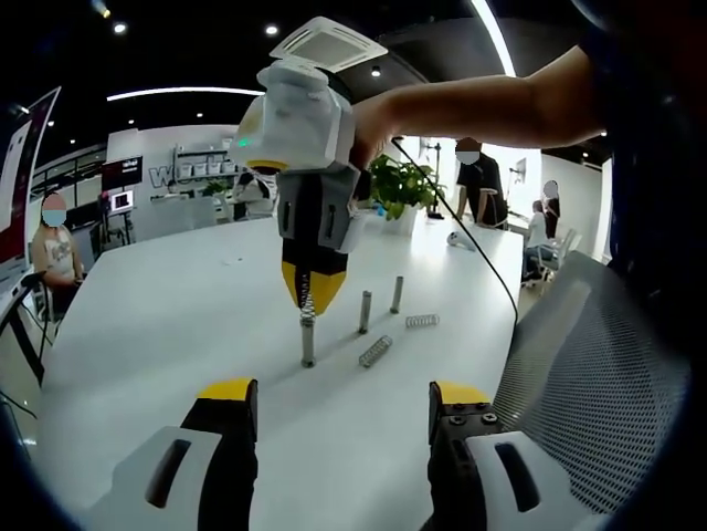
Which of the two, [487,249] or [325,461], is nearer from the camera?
[325,461]

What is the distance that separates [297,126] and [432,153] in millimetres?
2568

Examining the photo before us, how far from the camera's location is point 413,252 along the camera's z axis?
0.70 m

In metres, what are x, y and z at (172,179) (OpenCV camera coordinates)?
(-4.217, -2.265, 4.048)

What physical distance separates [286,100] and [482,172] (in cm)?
200.2

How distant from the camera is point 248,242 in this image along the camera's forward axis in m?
0.72

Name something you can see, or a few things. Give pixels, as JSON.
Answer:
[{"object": "mesh chair", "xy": [586, 377]}]

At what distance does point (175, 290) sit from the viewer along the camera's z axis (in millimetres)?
376

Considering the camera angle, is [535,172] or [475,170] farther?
[535,172]

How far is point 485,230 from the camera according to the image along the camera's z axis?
1.37 m

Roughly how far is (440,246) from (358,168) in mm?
734

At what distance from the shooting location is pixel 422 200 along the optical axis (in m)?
0.86

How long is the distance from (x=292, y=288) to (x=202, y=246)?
650 mm

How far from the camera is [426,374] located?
236 millimetres

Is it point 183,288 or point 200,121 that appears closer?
point 183,288

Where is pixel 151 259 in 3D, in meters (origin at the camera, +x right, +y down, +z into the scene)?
(-0.621, -0.048, 0.537)

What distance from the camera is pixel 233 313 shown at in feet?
1.07

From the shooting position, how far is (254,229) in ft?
3.05
